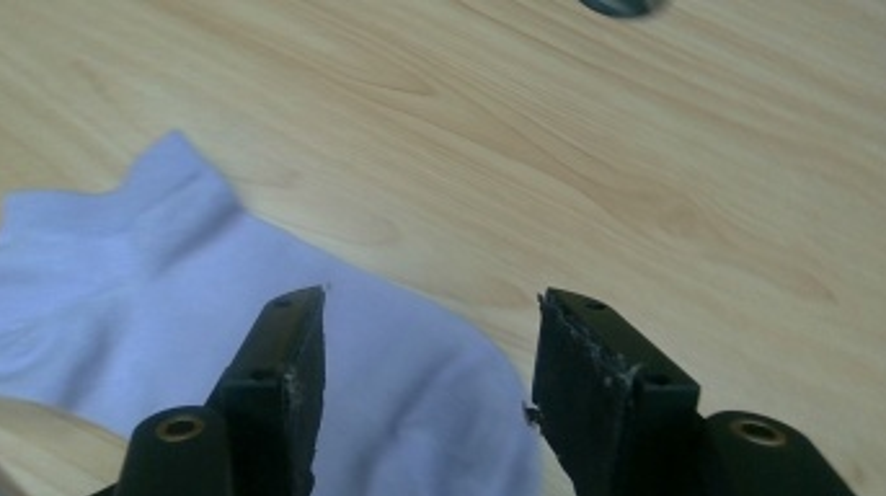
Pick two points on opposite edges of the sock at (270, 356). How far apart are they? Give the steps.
True size ≈ 19.3 cm
Edge pixels: (1, 227), (539, 486)
Size in pixels = sqrt((539 - 1)^2 + (486 - 227)^2) = 597 px
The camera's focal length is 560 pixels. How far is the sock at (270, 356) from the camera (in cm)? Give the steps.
Distance from the camera = focal length * true size / size in pixels = 560 * 19.3 / 597 = 18.1 cm
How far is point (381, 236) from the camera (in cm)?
19.6
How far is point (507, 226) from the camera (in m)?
0.202
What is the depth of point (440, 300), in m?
0.189
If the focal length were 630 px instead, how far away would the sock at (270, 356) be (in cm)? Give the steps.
Distance from the camera = focal length * true size / size in pixels = 630 * 19.3 / 597 = 20.4 cm
